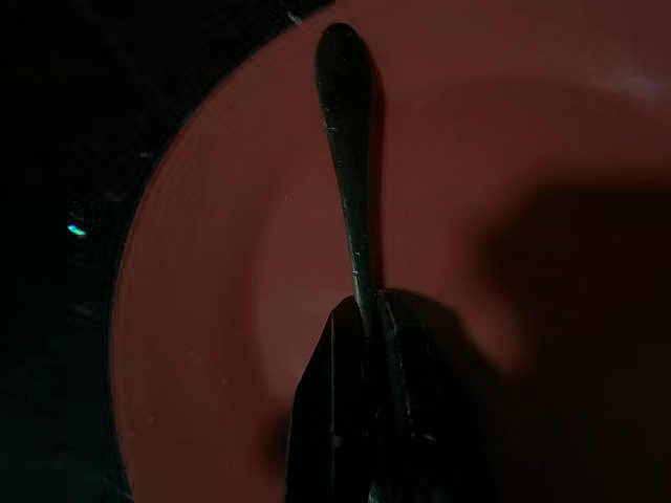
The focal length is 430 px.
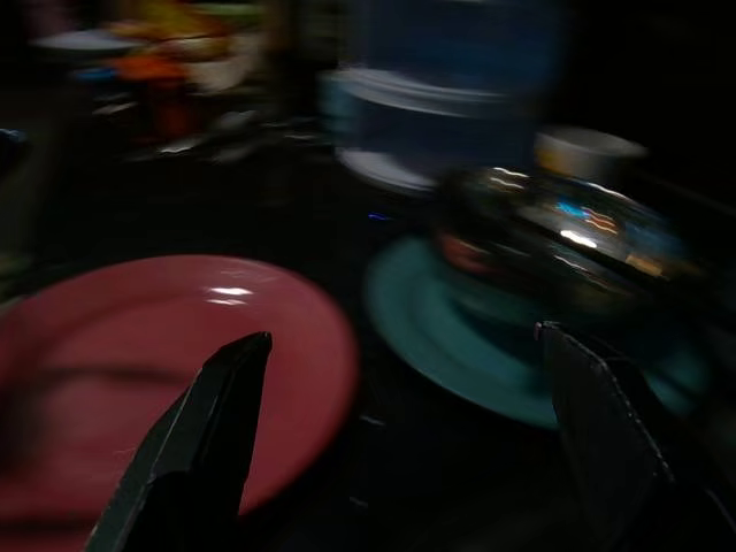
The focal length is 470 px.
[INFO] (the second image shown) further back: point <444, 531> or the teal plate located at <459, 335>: The teal plate located at <459, 335>.
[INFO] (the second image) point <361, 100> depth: 0.539 m.
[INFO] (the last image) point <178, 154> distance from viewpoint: 0.536 m.
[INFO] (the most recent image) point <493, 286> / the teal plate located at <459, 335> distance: 0.045 m.
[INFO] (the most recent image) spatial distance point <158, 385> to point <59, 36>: 0.899 m.
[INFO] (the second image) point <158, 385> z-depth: 0.249 m.
